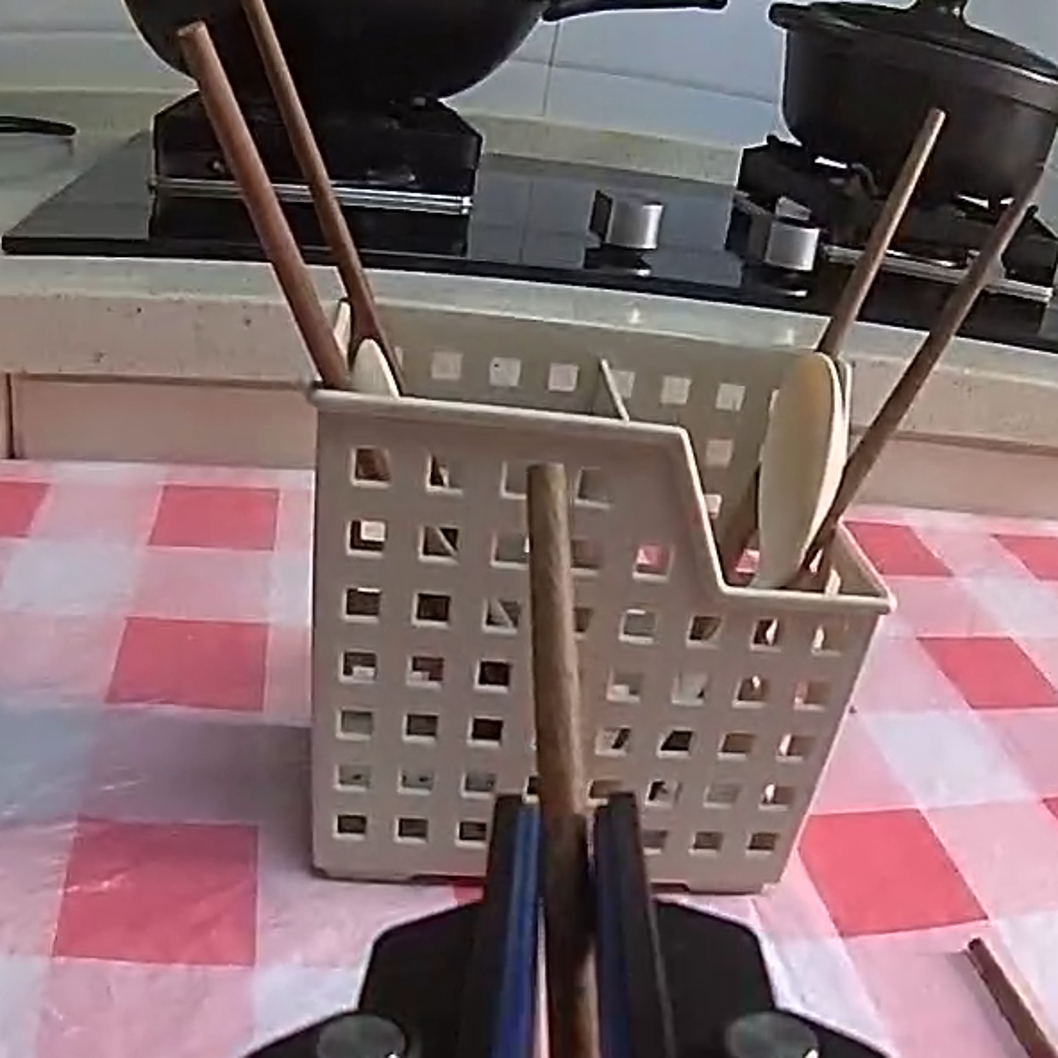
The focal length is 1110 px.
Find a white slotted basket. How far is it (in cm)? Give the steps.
Location: (715, 696)
Opposite edges: (313, 592), (884, 613)
Span in pixels = sqrt((884 - 313)^2 + (613 - 592)^2) = 571 px
Real span ≈ 14.3 cm
Depth = focal length * real span / span in pixels = 1110 * 14.3 / 571 = 27.8 cm
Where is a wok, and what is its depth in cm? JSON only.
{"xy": [358, 34], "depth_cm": 62.2}
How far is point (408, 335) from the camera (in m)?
0.308
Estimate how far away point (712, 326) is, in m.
0.556
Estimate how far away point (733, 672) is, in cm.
28.1
